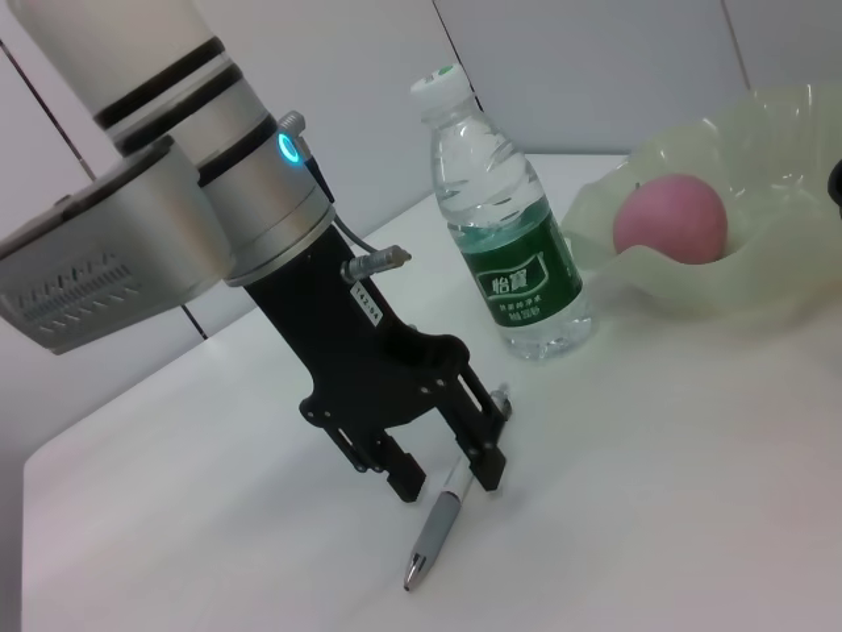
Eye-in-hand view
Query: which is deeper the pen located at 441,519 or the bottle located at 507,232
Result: The bottle.
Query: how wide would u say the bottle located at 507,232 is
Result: 5.9 centimeters.
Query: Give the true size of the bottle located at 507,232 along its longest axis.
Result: 17.9 centimeters.
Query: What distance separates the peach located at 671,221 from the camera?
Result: 46.4 centimeters.
